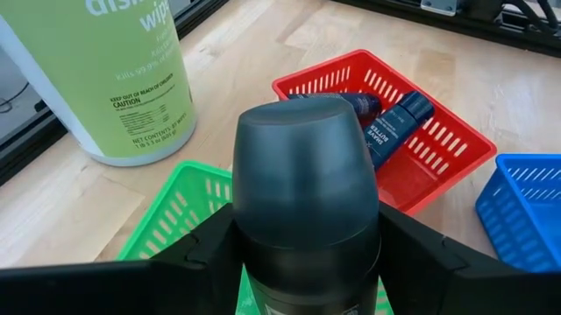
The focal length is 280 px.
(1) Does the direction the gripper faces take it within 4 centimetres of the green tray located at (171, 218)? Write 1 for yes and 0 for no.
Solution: 0
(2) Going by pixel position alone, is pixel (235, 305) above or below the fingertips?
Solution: Below.
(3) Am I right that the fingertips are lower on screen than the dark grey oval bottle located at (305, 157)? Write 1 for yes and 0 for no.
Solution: 1.
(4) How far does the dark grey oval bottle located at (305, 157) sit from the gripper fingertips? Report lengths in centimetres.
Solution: 4 centimetres.
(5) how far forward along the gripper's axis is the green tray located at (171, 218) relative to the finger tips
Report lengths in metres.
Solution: 0.07 metres.
